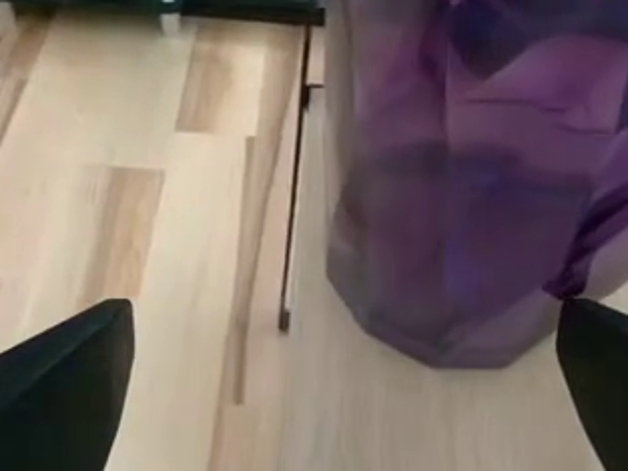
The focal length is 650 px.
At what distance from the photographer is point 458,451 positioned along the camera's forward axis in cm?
13.7

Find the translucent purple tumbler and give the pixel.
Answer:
(540,87)

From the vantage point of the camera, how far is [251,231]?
335 millimetres

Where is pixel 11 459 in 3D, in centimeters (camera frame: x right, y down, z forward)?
(-3.2, 2.4, 6.8)

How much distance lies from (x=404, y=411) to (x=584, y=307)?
5.0 centimetres

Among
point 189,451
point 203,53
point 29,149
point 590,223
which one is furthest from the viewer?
point 203,53

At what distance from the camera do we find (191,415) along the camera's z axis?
0.281 metres

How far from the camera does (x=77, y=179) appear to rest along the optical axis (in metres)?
0.344

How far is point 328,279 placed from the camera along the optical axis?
6.05 inches

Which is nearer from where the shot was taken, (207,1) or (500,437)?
(500,437)

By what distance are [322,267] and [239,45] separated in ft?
0.953

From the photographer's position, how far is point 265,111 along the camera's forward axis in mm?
382

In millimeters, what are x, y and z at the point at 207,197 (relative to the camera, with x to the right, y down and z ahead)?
(-56, -20, 344)

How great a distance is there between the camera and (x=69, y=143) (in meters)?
0.357

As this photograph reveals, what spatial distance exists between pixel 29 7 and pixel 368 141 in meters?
0.392

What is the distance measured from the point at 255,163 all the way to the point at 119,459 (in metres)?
0.168

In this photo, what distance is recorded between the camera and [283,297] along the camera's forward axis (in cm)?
31.5
